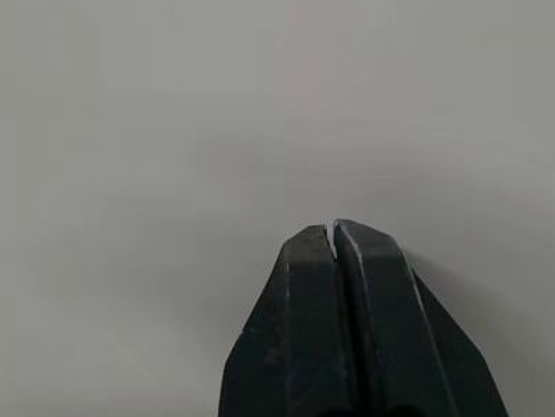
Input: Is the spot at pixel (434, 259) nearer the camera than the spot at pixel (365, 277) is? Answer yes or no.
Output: No.
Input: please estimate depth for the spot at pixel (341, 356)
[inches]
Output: About 2.5 inches.
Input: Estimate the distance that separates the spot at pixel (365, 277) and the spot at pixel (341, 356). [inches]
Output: About 0.5 inches.
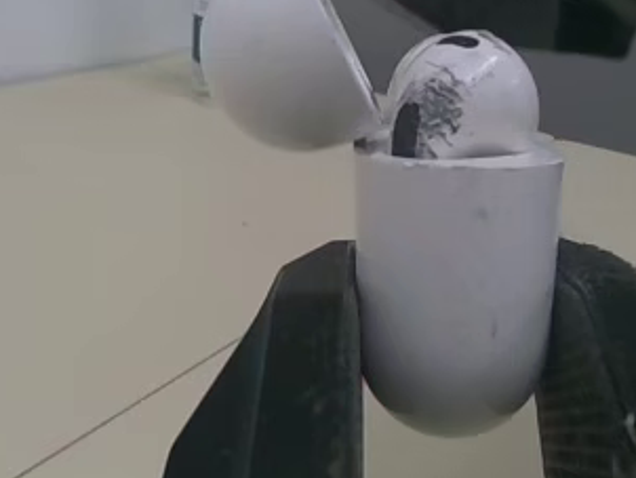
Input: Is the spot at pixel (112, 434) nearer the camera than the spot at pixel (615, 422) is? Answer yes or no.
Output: No.
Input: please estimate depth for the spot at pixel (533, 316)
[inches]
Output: About 3.1 inches.
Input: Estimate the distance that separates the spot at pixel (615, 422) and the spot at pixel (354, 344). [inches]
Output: About 0.9 inches.
